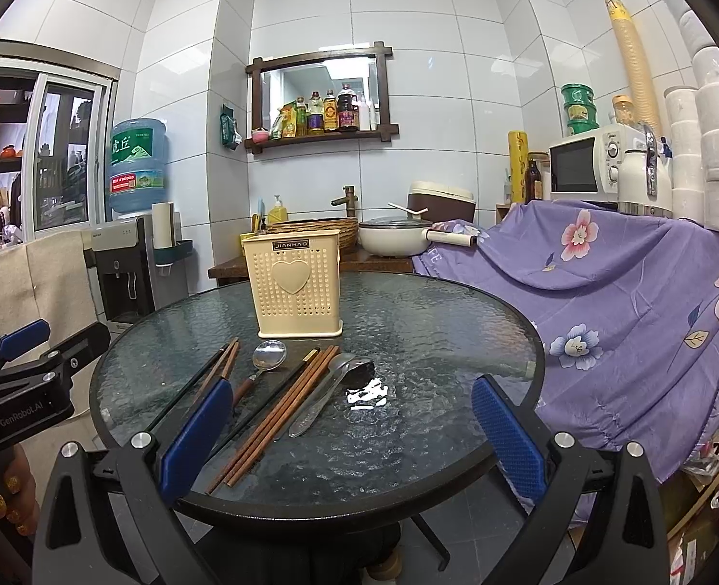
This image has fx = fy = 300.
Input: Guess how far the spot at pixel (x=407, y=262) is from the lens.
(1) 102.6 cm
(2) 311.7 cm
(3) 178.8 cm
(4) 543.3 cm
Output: 1
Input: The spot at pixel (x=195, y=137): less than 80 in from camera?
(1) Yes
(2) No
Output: 1
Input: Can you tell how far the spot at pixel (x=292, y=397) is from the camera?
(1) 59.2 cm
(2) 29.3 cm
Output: 2
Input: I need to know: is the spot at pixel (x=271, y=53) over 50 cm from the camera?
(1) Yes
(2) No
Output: 1
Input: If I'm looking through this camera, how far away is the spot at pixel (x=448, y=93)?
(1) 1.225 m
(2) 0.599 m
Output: 1
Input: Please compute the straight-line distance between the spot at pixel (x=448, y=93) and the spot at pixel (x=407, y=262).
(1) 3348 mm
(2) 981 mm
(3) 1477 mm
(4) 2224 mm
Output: 2
